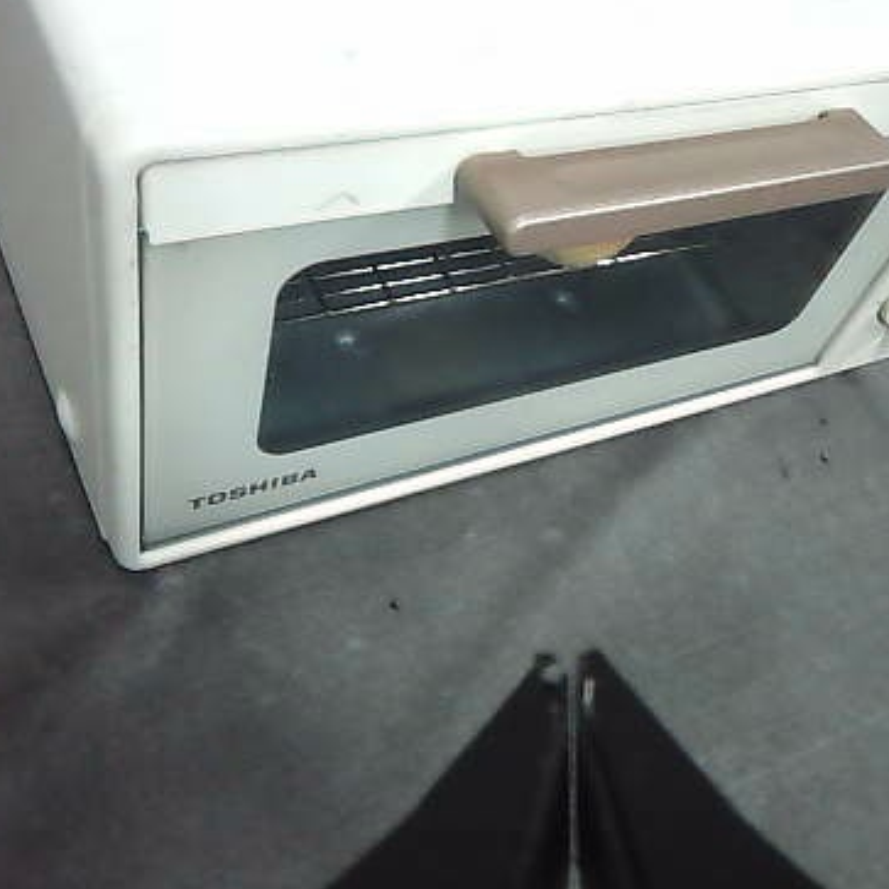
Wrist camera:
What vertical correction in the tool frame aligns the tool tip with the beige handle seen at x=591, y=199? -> Up 27 millimeters.
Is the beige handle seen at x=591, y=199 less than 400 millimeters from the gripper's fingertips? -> Yes.
